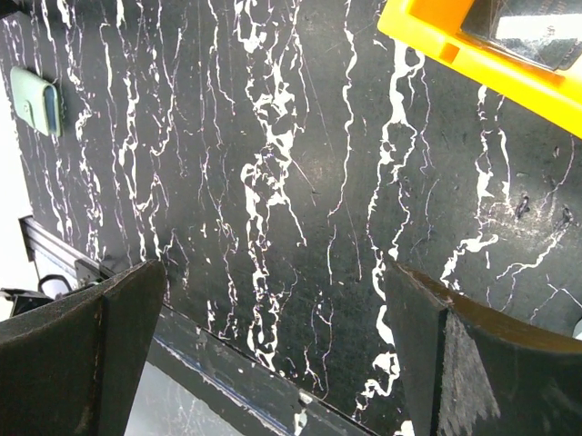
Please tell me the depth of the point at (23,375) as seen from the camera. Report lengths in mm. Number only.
70
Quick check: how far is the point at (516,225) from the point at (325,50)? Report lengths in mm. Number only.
170
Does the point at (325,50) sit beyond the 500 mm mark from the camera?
Nope
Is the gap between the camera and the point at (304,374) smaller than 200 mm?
Nope
